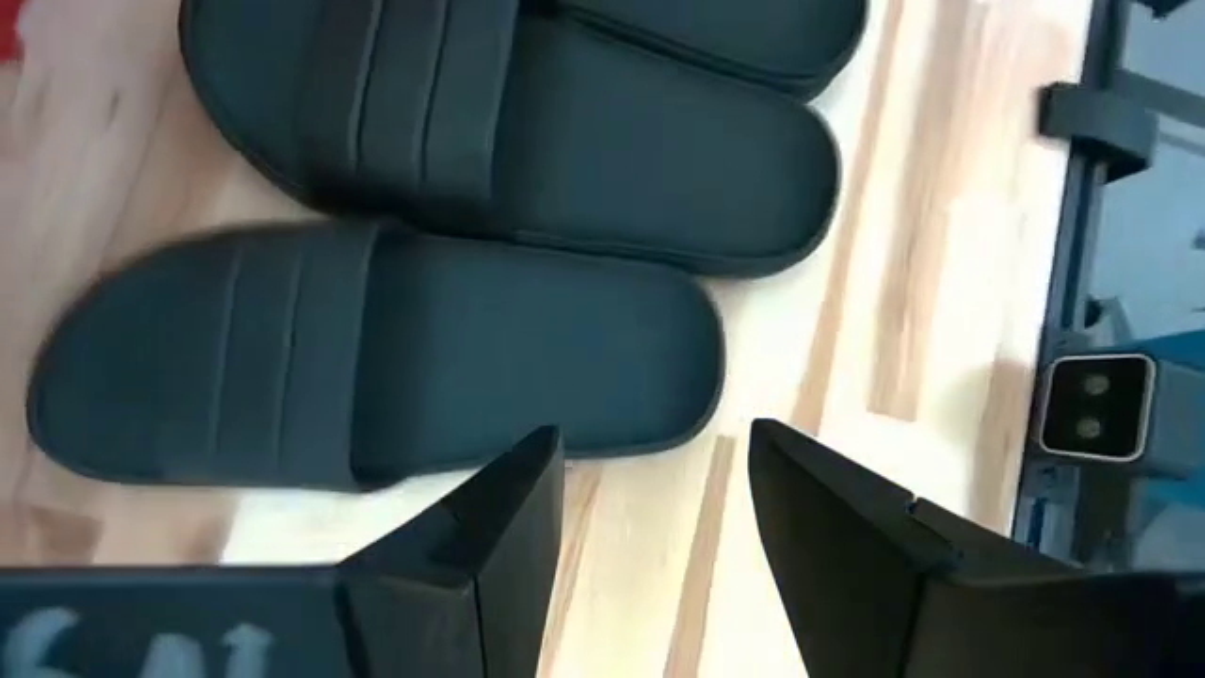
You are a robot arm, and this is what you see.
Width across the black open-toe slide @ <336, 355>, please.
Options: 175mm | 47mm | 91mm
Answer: 91mm
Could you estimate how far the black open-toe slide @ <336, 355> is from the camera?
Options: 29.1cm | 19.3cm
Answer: 19.3cm
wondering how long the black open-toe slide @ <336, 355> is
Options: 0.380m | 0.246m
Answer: 0.246m
